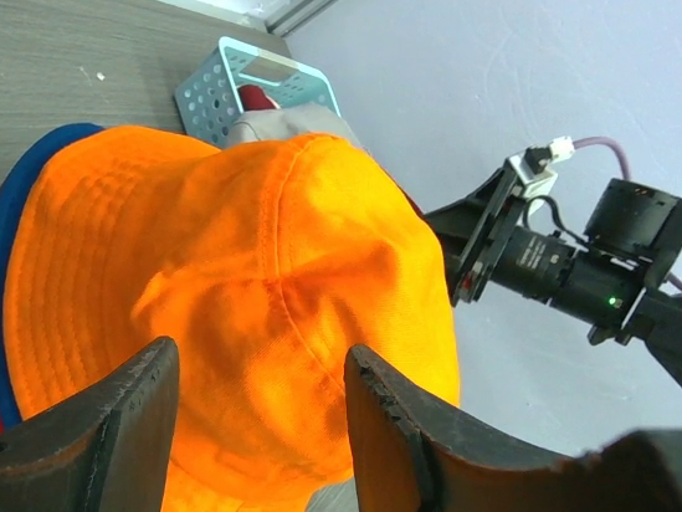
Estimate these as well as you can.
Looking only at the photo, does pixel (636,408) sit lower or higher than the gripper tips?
lower
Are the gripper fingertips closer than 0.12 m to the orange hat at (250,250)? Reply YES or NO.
YES
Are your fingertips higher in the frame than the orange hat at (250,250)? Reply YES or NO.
NO
